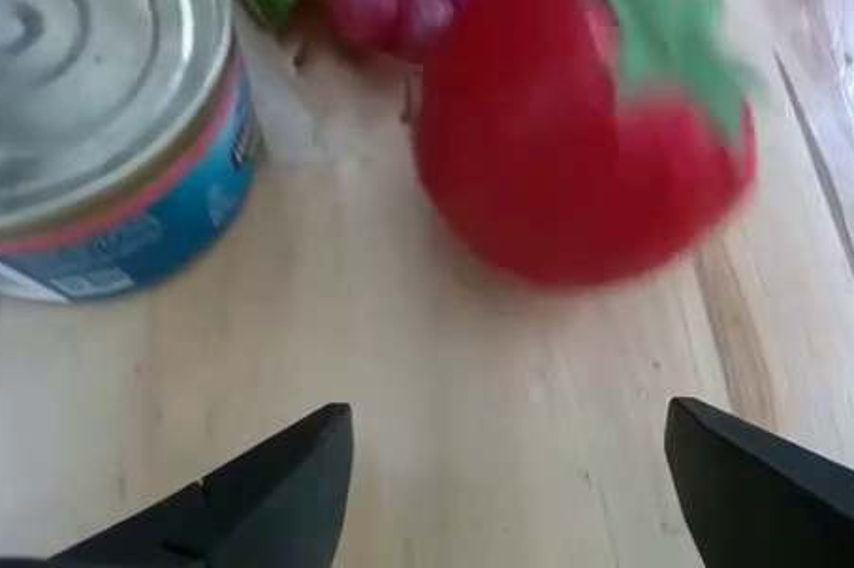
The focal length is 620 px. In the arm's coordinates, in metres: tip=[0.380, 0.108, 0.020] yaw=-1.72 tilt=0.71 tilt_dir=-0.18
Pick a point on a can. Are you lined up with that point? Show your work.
Can: at (64, 128)
Where the gripper would land if lowered straight down: (507, 458)
Gap right in the image ≈ -0.083 m
Gap up in the image ≈ 0.050 m
Image right, in the arm's axes = (cos(yaw), sin(yaw)) = (cos(-1.72), sin(-1.72)) = (-0.149, -0.989)
Image up, in the arm's axes = (-sin(yaw), cos(yaw)) = (0.989, -0.149)
Move = gap right * image right + gap up * image up = -0.083 * (-0.149, -0.989) + 0.050 * (0.989, -0.149) = (0.062, 0.075) m
Target = tip + move = (0.380, 0.108) + (0.062, 0.075) = (0.442, 0.183) m
Distance to move = sqrt(0.062^2 + 0.075^2) = 0.097 m
Lined up (within 0.02 m)? 0.097 >= 0.02, so no
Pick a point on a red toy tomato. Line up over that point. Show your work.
Red toy tomato: at (584, 175)
Where the gripper would land if lowered straight down: (507, 458)
Gap right in the image ≈ 0.008 m
Gap up in the image ≈ 0.039 m
Image right, in the arm's axes = (cos(yaw), sin(yaw)) = (cos(-1.72), sin(-1.72)) = (-0.149, -0.989)
Image up, in the arm's axes = (-sin(yaw), cos(yaw)) = (0.989, -0.149)
Move = gap right * image right + gap up * image up = 0.008 * (-0.149, -0.989) + 0.039 * (0.989, -0.149) = (0.037, -0.014) m
Target = tip + move = (0.380, 0.108) + (0.037, -0.014) = (0.417, 0.094) m
Distance to move = sqrt(0.037^2 + (-0.014)^2) = 0.040 m
Lined up already (within 0.02 m)? 0.040 >= 0.02, so no
